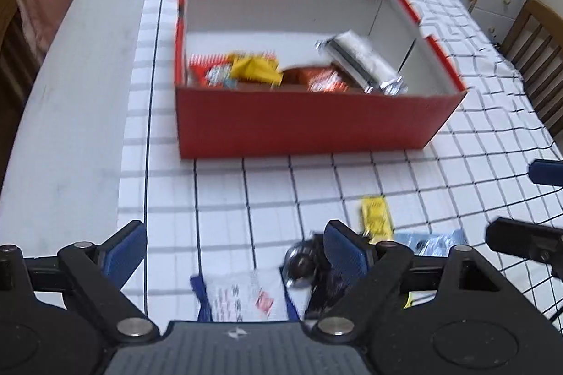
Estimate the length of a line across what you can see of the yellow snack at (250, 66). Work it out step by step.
Physical span ≈ 4.8 cm
Edge pixels: (232, 64), (278, 71)
Span in pixels = √((278 - 232)² + (71 - 64)²) = 47 px
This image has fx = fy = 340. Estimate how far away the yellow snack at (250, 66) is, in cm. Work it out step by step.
Depth = focal length × physical span / span in pixels = 340 × 4.8 / 47 = 34.7 cm
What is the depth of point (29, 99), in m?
0.373
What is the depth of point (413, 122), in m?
0.311
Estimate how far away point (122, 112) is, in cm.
37.0
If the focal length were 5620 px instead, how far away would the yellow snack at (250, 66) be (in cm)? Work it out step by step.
Depth = focal length × physical span / span in pixels = 5620 × 4.8 / 47 = 574.0 cm
